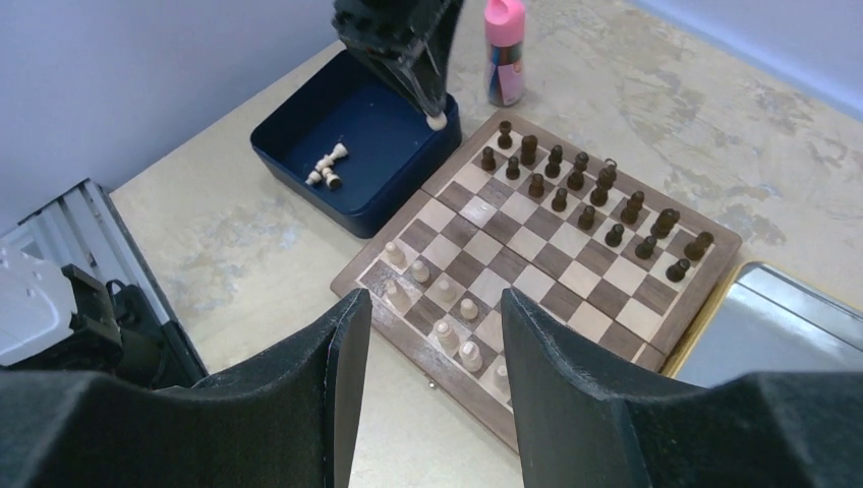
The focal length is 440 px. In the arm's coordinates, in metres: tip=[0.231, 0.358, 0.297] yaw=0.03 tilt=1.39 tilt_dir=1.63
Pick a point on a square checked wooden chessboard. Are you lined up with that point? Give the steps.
Square checked wooden chessboard: pixel (493, 241)
Where the gripper would land if lowered straight down: (480, 411)
Error right in the image ≈ 0.020 m
Error up in the image ≈ 0.160 m
Image right, in the arm's axes = (cos(yaw), sin(yaw)) = (cos(0.03), sin(0.03)) = (1.000, 0.030)
Image up, in the arm's axes = (-sin(yaw), cos(yaw)) = (-0.030, 1.000)
Move = error right × image right + error up × image up = 0.020 × (1.000, 0.030) + 0.160 × (-0.030, 1.000) = (0.015, 0.161) m
New position = tip + move = (0.231, 0.358) + (0.015, 0.161) = (0.246, 0.519) m
Length of the move = √(0.015² + 0.161²) = 0.162 m
Lined up (within 0.02 m)? 0.162 ≥ 0.02, so no
